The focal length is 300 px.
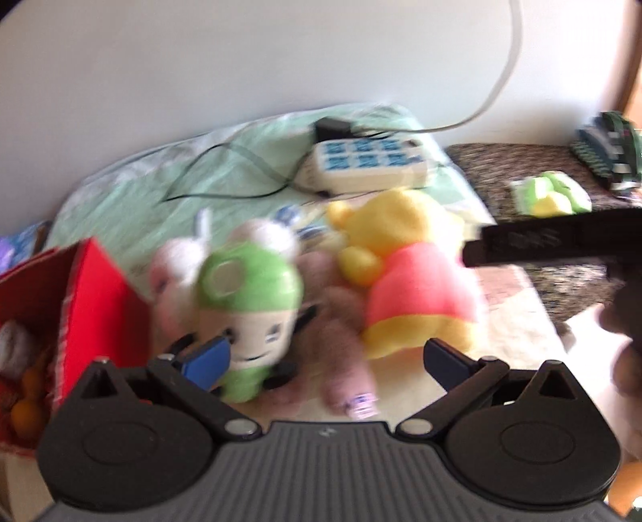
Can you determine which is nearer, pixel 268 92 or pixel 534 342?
pixel 534 342

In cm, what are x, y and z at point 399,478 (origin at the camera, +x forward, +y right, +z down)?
(4.4, 1.3, 3.9)

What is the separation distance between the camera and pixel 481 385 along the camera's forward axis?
0.077m

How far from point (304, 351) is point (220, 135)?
1.436ft

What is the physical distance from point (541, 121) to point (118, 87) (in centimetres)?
105.0

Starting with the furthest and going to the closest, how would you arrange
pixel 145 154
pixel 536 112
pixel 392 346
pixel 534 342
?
pixel 536 112, pixel 145 154, pixel 534 342, pixel 392 346

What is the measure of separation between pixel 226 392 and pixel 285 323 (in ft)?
0.234

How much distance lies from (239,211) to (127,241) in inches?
7.02

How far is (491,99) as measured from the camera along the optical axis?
0.575 meters

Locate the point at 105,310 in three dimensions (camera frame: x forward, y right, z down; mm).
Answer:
(200, -193, 37)

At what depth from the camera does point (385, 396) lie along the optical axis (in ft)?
0.789

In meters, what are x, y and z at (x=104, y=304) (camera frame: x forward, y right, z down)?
(0.202, -0.195, 0.031)

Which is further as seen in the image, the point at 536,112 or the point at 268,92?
the point at 536,112

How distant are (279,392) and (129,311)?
17.1 cm

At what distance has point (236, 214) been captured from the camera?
0.378 metres

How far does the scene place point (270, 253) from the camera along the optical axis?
7.82 inches

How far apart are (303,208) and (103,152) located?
1.579 ft

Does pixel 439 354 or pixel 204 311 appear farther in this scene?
pixel 204 311

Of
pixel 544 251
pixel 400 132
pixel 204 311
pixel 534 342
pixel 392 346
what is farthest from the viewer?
pixel 400 132

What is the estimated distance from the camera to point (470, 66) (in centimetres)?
49.6

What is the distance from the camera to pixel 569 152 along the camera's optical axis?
697 mm

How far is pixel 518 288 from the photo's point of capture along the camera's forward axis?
0.968 feet

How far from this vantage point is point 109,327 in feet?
0.661
